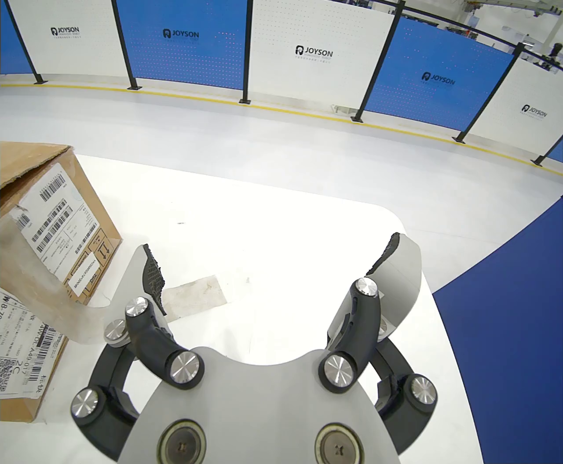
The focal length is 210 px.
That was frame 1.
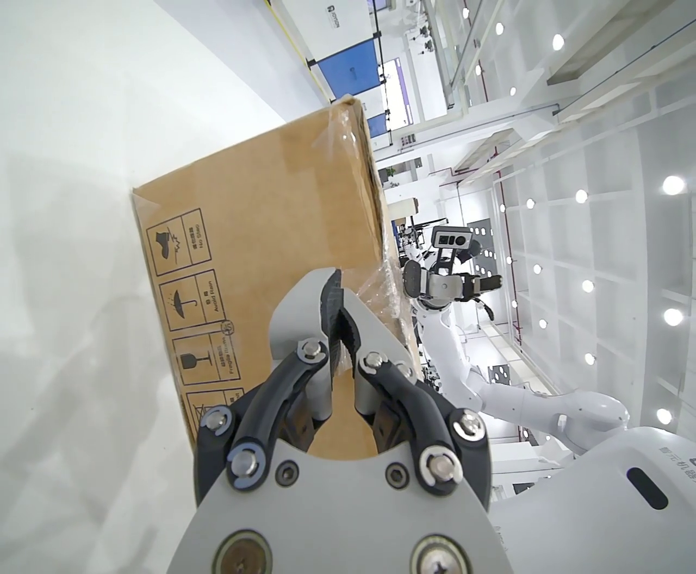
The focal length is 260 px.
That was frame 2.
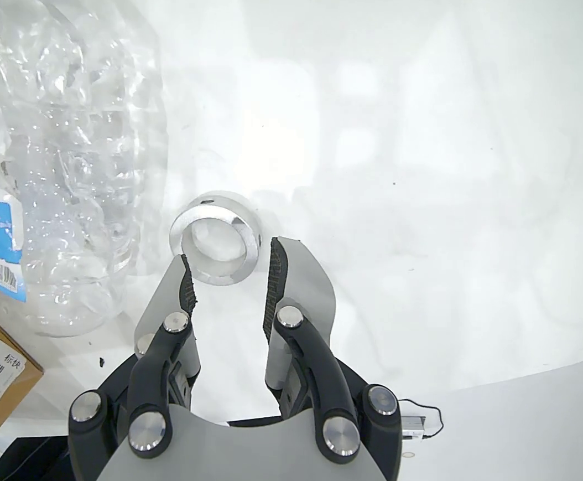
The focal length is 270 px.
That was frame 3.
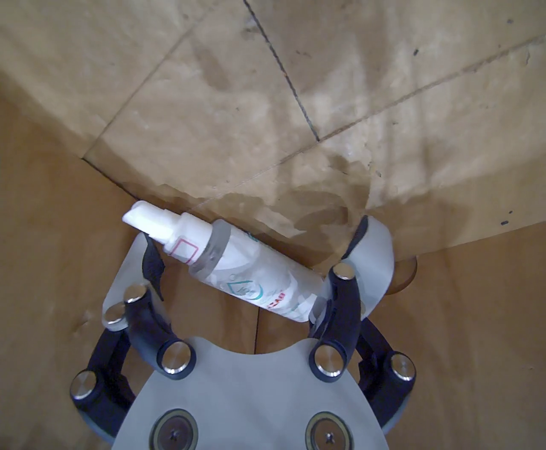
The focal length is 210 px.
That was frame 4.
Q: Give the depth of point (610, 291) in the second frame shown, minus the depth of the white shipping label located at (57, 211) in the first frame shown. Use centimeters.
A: 540.3 centimeters
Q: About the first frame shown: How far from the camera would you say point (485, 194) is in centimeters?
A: Roughly 198.5 centimeters
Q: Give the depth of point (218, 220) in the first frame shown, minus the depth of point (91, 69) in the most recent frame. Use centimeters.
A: 30.9 centimeters
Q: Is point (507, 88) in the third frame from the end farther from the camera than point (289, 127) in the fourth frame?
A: Yes
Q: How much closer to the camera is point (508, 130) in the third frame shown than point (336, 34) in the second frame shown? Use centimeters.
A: 305.5 centimeters
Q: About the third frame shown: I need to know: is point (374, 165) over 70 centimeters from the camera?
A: No
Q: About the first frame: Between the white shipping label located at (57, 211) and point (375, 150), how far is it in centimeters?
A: Roughly 259.6 centimeters
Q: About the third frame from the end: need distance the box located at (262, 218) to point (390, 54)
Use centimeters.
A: Roughly 826.6 centimeters
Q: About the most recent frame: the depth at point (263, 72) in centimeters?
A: Roughly 7.3 centimeters
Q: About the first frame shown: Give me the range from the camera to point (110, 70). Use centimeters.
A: Roughly 247.6 centimeters
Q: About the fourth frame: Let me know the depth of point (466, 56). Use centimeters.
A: Roughly 6.2 centimeters
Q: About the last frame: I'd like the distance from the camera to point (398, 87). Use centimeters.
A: Roughly 7.2 centimeters
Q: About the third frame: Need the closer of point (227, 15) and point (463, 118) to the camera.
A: Point (227, 15)
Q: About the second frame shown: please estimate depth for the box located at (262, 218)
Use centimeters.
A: Roughly 15.7 centimeters
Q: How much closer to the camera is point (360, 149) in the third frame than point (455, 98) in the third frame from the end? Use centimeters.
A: 615.3 centimeters
